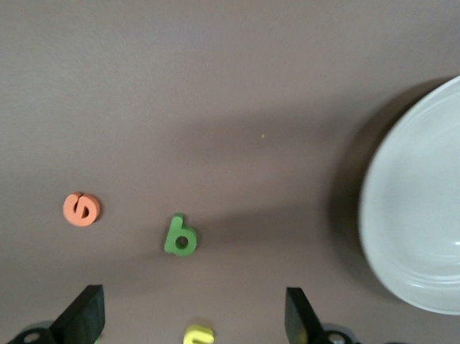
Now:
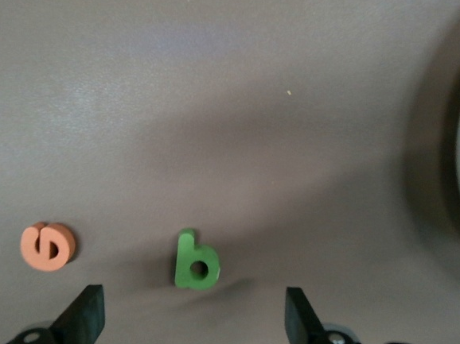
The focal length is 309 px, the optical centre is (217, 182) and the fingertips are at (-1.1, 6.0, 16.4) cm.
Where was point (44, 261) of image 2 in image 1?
[77, 219]
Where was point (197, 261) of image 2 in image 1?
[182, 236]
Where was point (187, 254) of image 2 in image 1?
[176, 230]
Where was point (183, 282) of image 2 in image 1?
[169, 249]
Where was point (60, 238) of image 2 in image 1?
[91, 205]
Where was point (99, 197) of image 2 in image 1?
[123, 180]
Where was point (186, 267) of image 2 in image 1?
[174, 239]
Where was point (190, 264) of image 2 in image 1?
[177, 237]
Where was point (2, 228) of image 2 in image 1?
[52, 190]
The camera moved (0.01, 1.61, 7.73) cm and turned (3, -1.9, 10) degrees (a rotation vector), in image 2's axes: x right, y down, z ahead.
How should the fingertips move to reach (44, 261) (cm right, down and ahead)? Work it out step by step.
Same point in image 1: (77, 219)
Lens distortion: small
Corrected for the turn = (77, 219) rotated by (-3, 1.9, -10) degrees = (98, 258)
Shift in x = 98 - 44 = 54 px
Pixels from centre = 98 - 217 = -119 px
Depth = (focal length × move right - pixels from centre × move ahead) / shift = (309 × 0.01 - (-119) × 7.73) / 54 = (3.09 - (-919.87)) / 54 = 922.96 / 54 = 17.1 cm
Right of the camera ≈ -9.7 cm
Down from the camera ≈ 4.5 cm
From the fingertips = (right, down, depth) - fingertips = (-9.7, 4.5, 17.1) - (-1.1, 6.0, 16.4) = (-8.6, -1.5, 0.7) cm
Between the fingers? no
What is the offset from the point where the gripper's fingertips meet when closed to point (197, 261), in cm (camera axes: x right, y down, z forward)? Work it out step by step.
Same point in image 1: (182, 236)
Lens distortion: small
Corrected for the turn = (182, 236) rotated by (-3, 1.9, -10) degrees = (203, 257)
Shift in x = 203 - 197 = 6 px, too small to triangulate
Depth ≈ 17.4 cm
Right of the camera = (x - centre x) × depth / focal length = (197 - 217) × 17.4 / 309 = -1.1 cm
Down from the camera = (y - centre y) × depth / focal length = (261 - 182) × 17.4 / 309 = 4.4 cm
From the fingertips = (right, down, depth) - fingertips = (-1.1, 4.4, 17.4) - (-1.1, 6.0, 16.4) = (0.0, -1.6, 1.0) cm
Between the fingers? maybe
